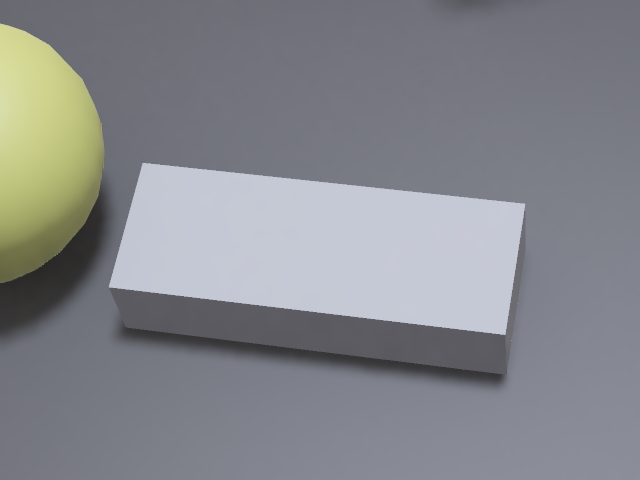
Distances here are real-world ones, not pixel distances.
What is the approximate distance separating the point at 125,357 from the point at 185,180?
0.172 feet

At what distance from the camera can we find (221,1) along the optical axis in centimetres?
56.8

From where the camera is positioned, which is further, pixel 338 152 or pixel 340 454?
pixel 338 152

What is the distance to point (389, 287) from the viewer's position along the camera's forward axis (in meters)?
0.484

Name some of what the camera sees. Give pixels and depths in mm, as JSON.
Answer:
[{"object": "block", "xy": [322, 267], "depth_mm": 489}]

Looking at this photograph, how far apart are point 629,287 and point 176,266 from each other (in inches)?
4.94

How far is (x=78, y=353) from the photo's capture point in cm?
51.1

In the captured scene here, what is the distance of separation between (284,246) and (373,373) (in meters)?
0.043

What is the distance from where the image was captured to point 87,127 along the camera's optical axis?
49.4 centimetres

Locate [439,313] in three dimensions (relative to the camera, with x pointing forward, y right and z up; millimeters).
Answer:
(478, 32, -19)

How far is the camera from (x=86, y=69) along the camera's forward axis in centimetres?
56.0

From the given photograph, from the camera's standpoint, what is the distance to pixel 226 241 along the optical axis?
1.628 feet

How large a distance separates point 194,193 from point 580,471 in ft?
0.426

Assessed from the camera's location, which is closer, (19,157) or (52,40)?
(19,157)

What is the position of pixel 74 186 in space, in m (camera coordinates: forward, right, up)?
(0.489, -0.066, 0.014)

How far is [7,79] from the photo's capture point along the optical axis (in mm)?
480

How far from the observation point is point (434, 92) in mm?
543

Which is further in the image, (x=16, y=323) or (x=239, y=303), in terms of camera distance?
(x=16, y=323)
